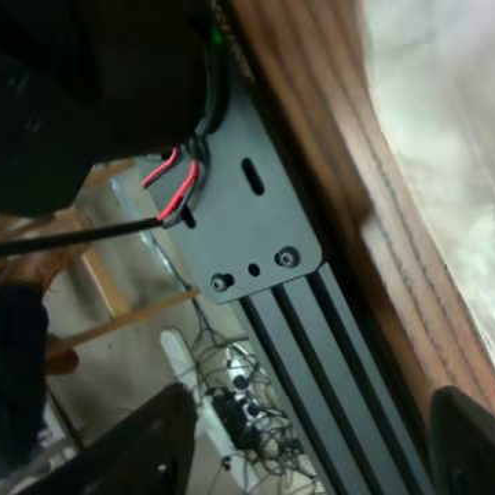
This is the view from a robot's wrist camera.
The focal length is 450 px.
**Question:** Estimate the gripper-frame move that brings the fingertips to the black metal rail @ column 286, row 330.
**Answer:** Move 1.2 cm left, 5.5 cm down and 10.6 cm forward.

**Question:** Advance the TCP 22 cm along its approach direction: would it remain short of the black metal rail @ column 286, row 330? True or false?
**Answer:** false

